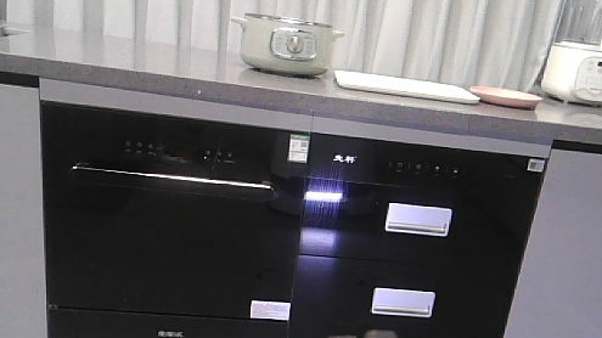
Estimate the distance between the camera and the pot. No need to be exact. Answer in a sentence.
=> That's 5 feet.
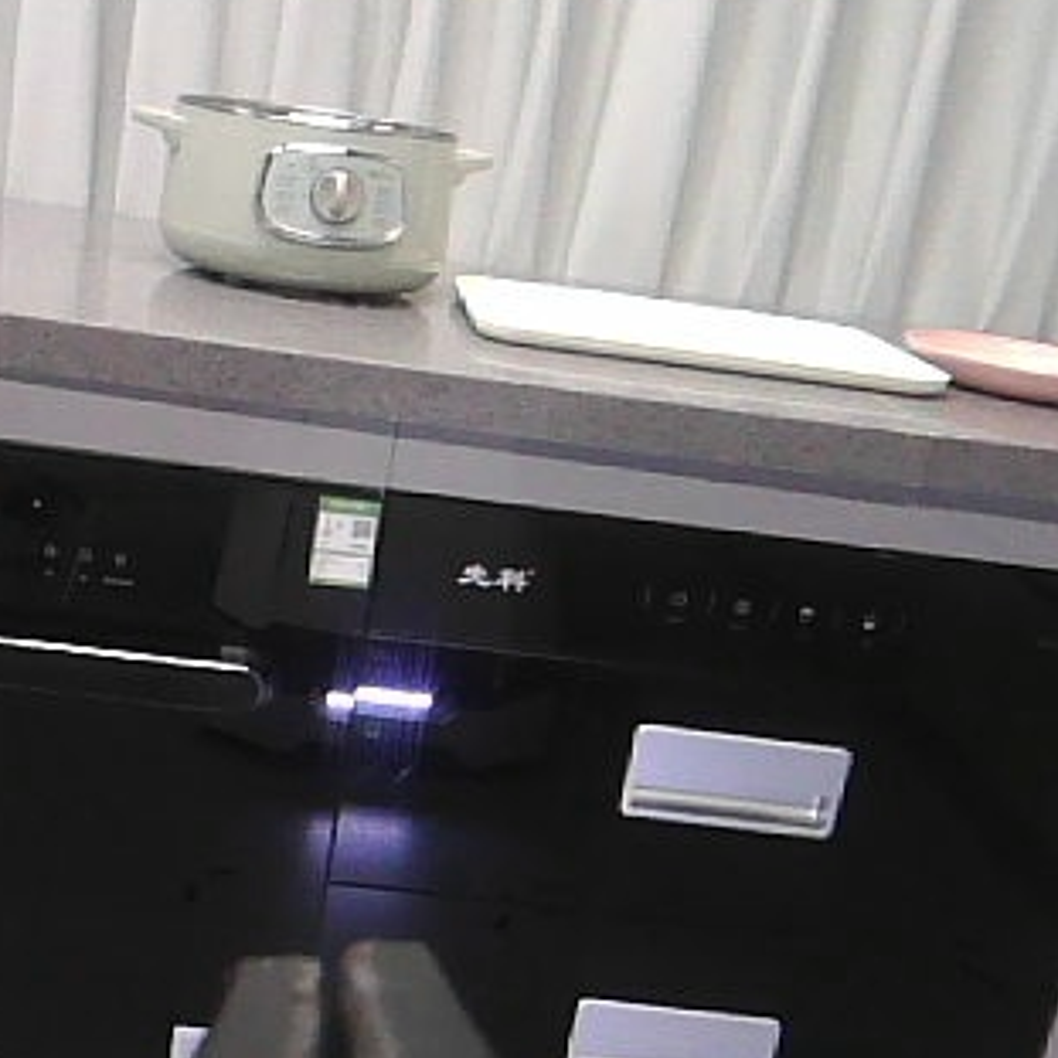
Estimate the distance between the camera and the pot. No need to be exact. Answer in a sentence.
=> That's 4 feet.
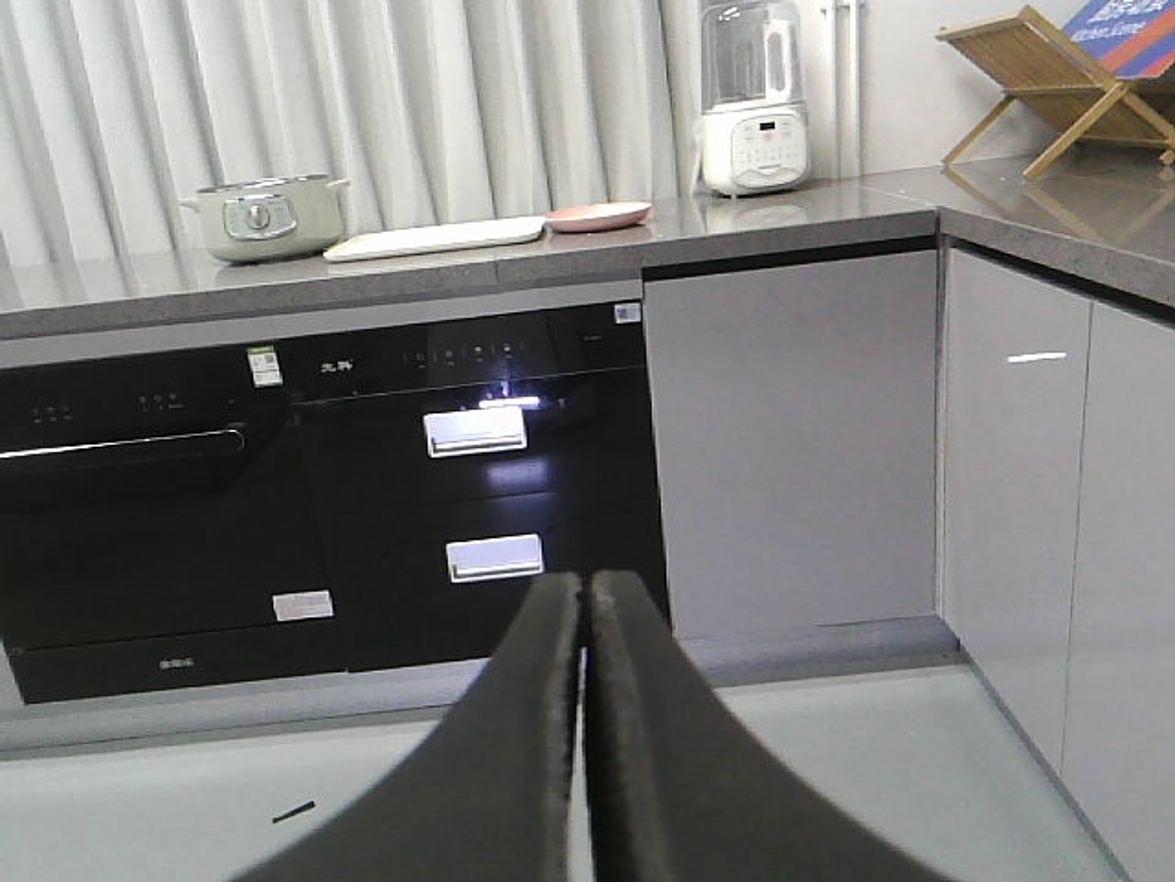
Estimate the distance between the camera and the large cream rectangular plastic tray. No need to be exact. Answer in a sentence.
=> That's 5 feet.
